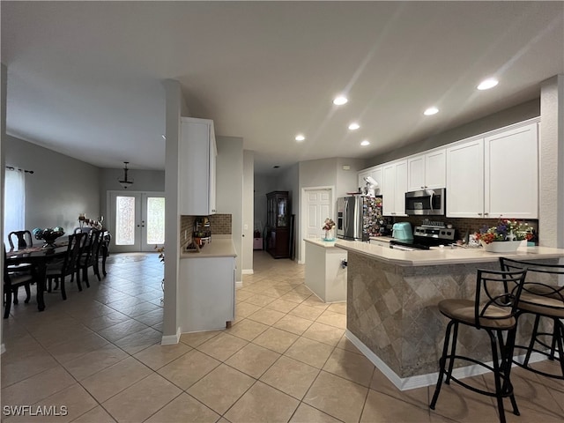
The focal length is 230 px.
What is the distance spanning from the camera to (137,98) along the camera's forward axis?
2861 mm

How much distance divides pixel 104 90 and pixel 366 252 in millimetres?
3311

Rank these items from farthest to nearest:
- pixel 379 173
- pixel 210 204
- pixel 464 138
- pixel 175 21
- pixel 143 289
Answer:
pixel 379 173, pixel 143 289, pixel 464 138, pixel 210 204, pixel 175 21

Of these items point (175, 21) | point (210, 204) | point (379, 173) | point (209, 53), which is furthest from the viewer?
point (379, 173)

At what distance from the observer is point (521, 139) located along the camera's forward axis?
104 inches

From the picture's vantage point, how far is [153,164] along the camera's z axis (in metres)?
6.92

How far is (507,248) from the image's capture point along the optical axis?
2072 mm

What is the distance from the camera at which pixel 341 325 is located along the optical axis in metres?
2.86

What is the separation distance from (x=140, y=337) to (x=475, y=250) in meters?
3.56

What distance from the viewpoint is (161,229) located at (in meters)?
7.99

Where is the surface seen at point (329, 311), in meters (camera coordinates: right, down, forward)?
(0.66, 1.39, 3.26)

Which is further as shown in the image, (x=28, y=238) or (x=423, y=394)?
(x=28, y=238)

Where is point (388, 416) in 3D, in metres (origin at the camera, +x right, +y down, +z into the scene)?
(0.72, 1.38, 1.58)

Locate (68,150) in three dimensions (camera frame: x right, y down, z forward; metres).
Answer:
(-4.91, -1.41, 5.38)

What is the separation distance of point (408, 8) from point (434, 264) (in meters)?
1.79

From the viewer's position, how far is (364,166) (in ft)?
19.8

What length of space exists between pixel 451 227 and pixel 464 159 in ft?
3.58

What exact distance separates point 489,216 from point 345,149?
114 inches

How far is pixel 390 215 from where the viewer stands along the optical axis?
16.0ft

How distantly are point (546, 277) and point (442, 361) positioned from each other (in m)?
1.54

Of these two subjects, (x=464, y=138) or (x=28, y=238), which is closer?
(x=464, y=138)

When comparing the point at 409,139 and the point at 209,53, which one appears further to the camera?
the point at 409,139

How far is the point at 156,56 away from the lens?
2068mm
